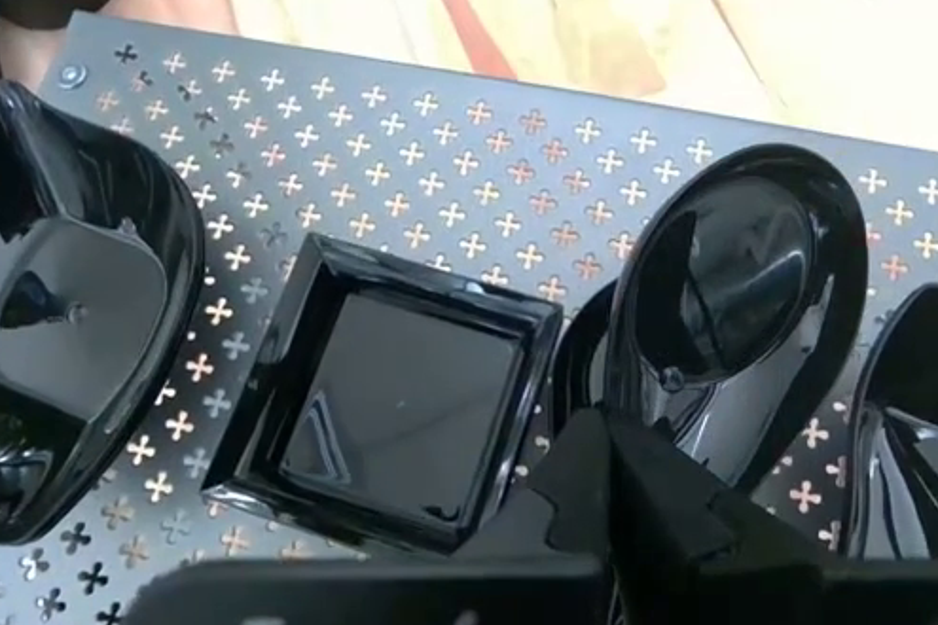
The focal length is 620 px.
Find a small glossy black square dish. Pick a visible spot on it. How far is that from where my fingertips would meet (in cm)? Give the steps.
Where the fingertips would meet: pixel (609, 443), depth ≈ 11.0 cm
Small glossy black square dish: pixel (378, 425), depth ≈ 14.1 cm
Ahead = object depth − fingertip depth = 14.1 − 11.0 = 3.1 cm
Right of the fingertips ≈ -5.0 cm
Down from the fingertips ≈ 0.1 cm
Distance = √(ahead² + right² + down²) = √(3.1² + (-5.0)² + 0.1²) = 5.9 cm
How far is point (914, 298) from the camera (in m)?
0.12
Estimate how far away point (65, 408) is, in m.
0.15
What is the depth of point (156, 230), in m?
0.15
